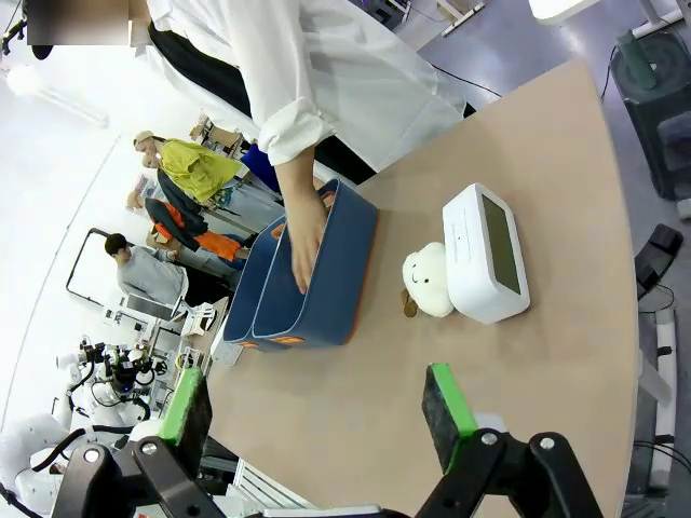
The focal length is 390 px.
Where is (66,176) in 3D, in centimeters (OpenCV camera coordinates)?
(-344.7, -111.5, 384.6)

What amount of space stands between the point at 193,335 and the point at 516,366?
2430 mm

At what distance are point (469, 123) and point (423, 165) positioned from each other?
104mm

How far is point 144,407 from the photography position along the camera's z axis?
1.000 m

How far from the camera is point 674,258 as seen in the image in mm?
852

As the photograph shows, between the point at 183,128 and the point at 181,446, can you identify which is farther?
the point at 183,128

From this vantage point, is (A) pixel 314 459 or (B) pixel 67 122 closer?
(A) pixel 314 459

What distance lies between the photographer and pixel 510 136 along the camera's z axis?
0.462 metres

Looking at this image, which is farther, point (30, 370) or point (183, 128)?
point (183, 128)

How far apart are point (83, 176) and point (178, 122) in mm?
1413

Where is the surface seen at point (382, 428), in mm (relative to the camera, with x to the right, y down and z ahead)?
(45, 200, 453)

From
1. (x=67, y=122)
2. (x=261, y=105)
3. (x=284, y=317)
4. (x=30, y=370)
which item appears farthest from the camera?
(x=67, y=122)

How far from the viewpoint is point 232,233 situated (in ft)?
13.890

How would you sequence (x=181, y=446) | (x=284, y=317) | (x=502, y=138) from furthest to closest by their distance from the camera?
(x=284, y=317) > (x=502, y=138) > (x=181, y=446)

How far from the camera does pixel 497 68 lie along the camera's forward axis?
190.6 centimetres

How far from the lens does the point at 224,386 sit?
1.026 metres

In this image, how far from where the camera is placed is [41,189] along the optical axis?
142.36 inches

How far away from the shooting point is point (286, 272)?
75.4cm

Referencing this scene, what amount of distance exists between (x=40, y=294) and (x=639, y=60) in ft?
16.621

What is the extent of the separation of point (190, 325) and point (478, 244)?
8.432 ft

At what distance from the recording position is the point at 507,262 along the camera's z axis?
350 millimetres

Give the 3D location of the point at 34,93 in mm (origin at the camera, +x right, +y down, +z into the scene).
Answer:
(-4077, -2268, 3528)

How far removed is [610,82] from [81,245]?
5.023 meters
